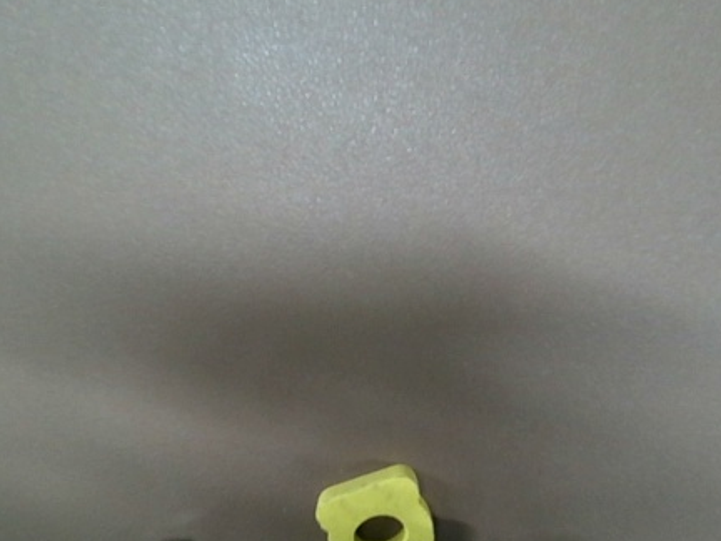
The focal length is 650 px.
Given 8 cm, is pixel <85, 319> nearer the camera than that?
no

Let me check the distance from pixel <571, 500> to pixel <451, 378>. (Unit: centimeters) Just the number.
4.2

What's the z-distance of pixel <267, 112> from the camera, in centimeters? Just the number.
13.9

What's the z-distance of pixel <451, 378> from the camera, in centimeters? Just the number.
14.5

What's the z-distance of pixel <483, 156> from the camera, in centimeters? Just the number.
14.0

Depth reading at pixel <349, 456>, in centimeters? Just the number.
14.7

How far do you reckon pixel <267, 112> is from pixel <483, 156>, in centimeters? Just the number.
4.6

